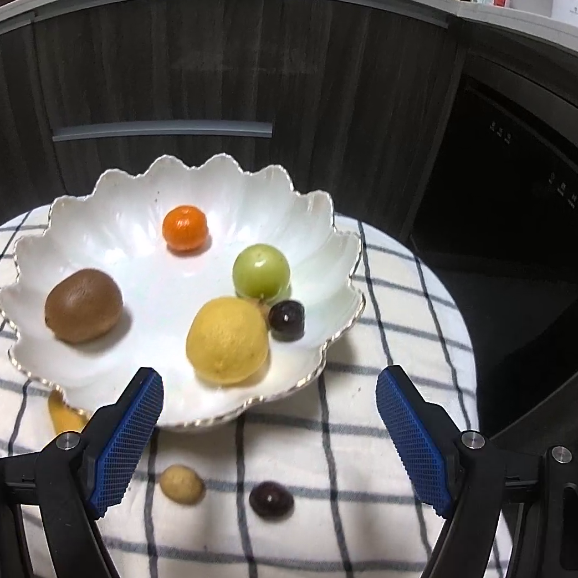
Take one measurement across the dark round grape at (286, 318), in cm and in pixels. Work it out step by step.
Actual size ≈ 3.2 cm
Endpoints: (286, 300), (286, 341)
Size in pixels = 341 − 300 = 41 px
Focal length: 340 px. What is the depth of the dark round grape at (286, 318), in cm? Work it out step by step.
Depth = focal length × actual size ÷ size in pixels = 340 × 3.2 ÷ 41 = 26.5 cm
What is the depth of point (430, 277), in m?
0.346
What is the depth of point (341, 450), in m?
0.217
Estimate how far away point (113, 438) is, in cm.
7.6
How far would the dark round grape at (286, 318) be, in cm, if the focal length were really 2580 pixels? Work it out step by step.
Depth = focal length × actual size ÷ size in pixels = 2580 × 3.2 ÷ 41 = 201.4 cm
